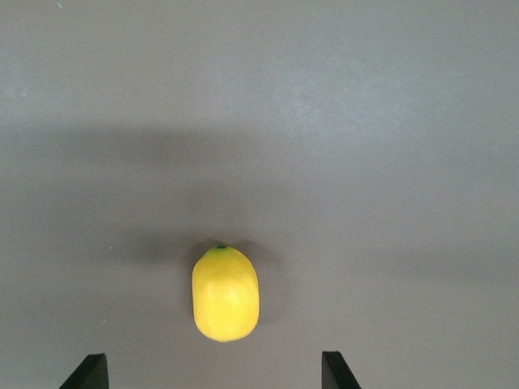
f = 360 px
Operator: Does the lemon fit in 10cm of space side to side?
[1] No [2] Yes
Robot: [2]
Operator: Whats the length of the lemon
[1] 4.5cm [2] 8.4cm
Robot: [2]
Operator: Guess how far the lemon is from the lens.
[1] 30.2cm [2] 43.1cm
Robot: [1]
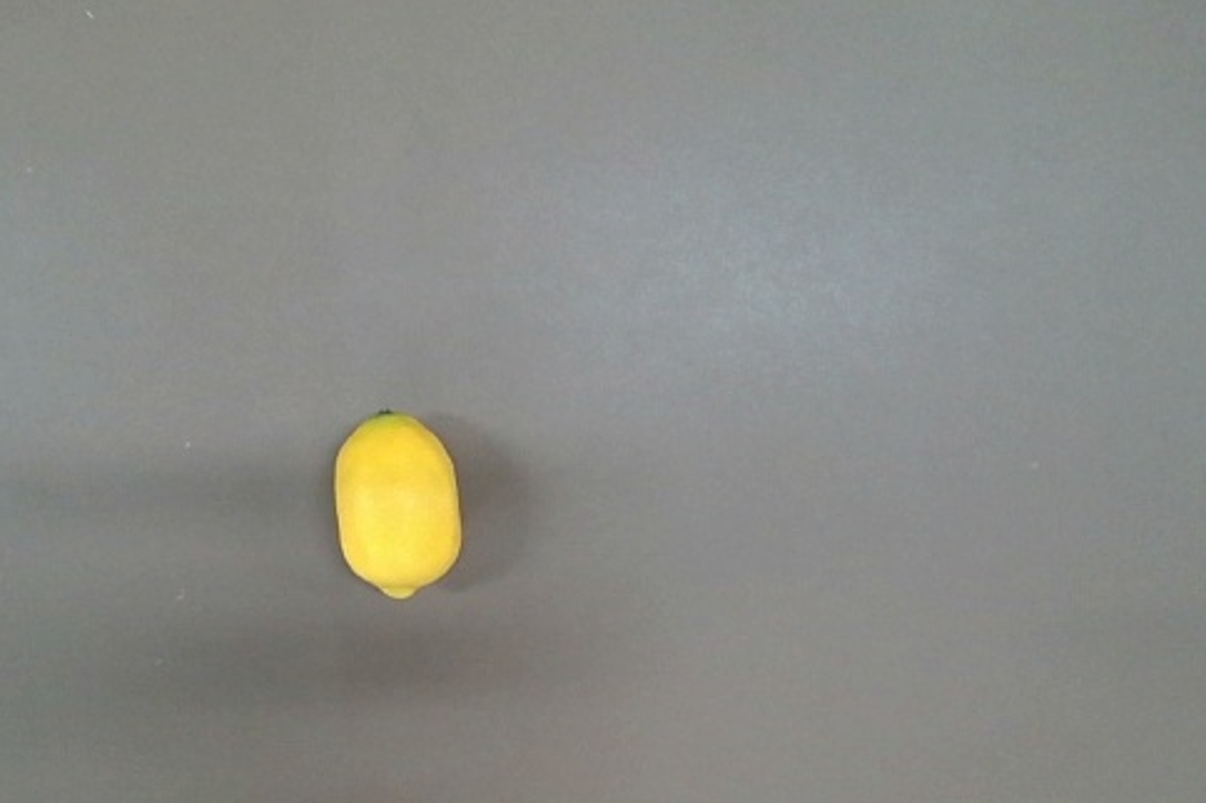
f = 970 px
Operator: Guess how far the lemon is from the lens.
[1] 45.6cm [2] 5.0cm [3] 21.8cm [4] 10.4cm
Robot: [1]
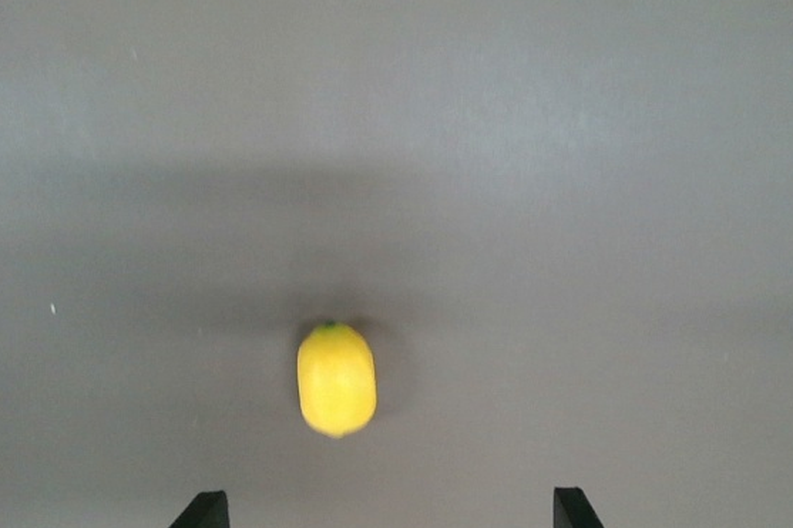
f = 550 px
Operator: Guess how far the lemon is from the lens.
[1] 65.5cm [2] 40.7cm
Robot: [2]
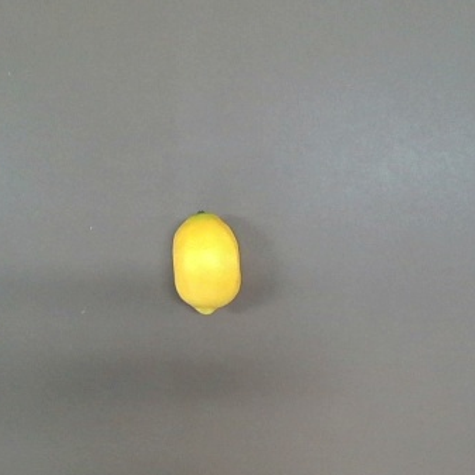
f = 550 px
Operator: Guess how far the lemon is from the lens.
[1] 32.9cm [2] 47.1cm [3] 96.6cm [4] 67.4cm
Robot: [2]
